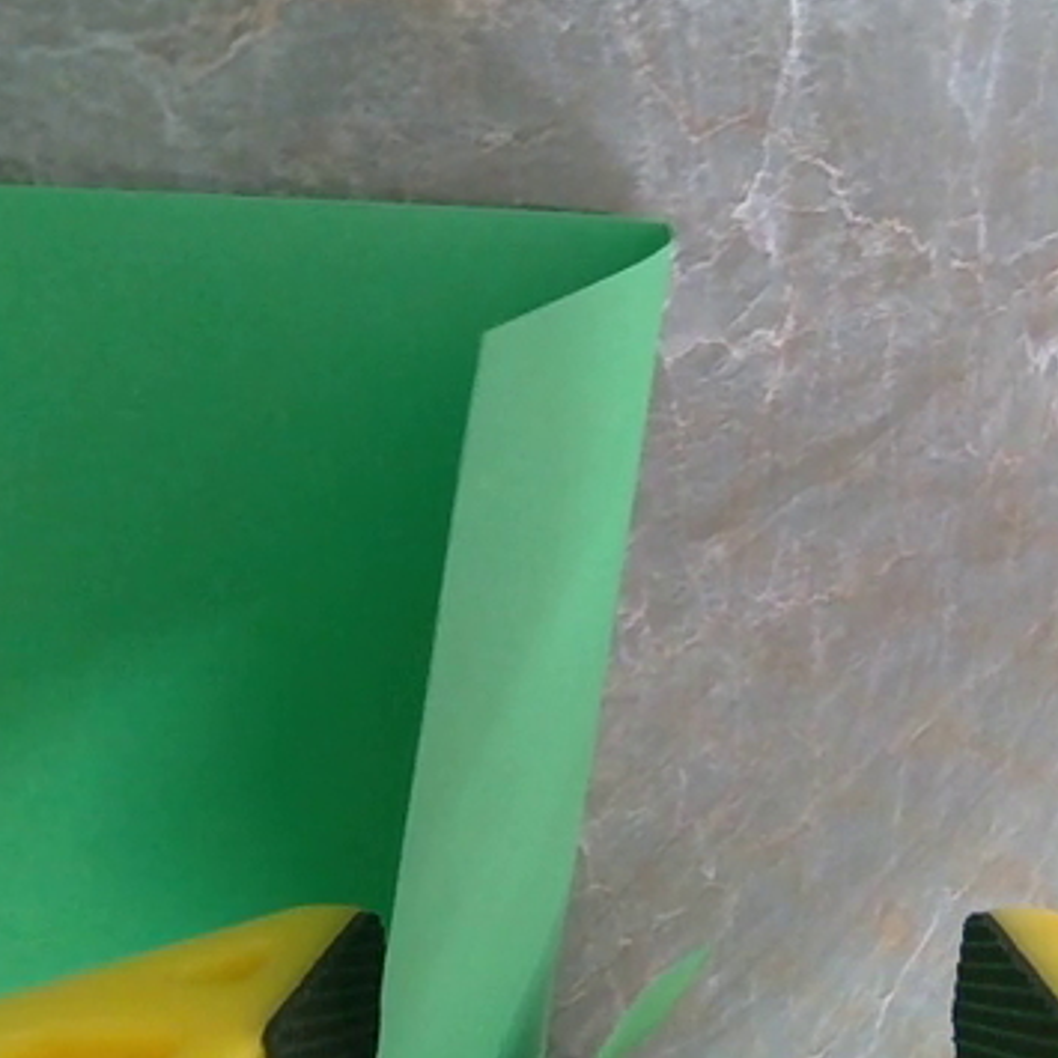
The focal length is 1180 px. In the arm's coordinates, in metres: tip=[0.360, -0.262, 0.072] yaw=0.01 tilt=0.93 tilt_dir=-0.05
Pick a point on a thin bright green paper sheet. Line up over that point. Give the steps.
Thin bright green paper sheet: at (225, 505)
Where the gripper would land: (251, 707)
Gap right in the image: about 0.002 m
Gap up in the image: about 0.023 m
Image right, in the arm's axes = (cos(yaw), sin(yaw)) = (cos(0.01), sin(0.01)) = (1.000, 0.010)
Image up, in the arm's axes = (-sin(yaw), cos(yaw)) = (-0.010, 1.000)
Move = gap right * image right + gap up * image up = 0.002 * (1.000, 0.010) + 0.023 * (-0.010, 1.000) = (0.002, 0.023) m
Goal = tip + move = (0.360, -0.262) + (0.002, 0.023) = (0.362, -0.239) m
Length of the move = sqrt(0.002^2 + 0.023^2) = 0.023 m
Lined up already (within 0.02 m)? 0.023 >= 0.02, so no
